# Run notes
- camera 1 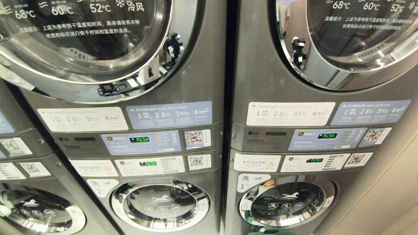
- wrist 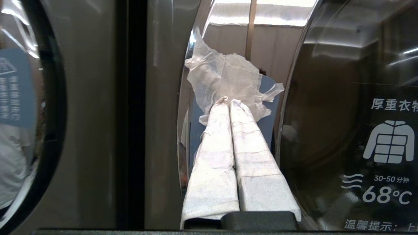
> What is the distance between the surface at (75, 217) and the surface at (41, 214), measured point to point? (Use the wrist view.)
1.8 inches
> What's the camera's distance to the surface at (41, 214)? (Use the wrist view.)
11.5 inches
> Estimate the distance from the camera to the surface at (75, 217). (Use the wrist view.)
11.6 inches
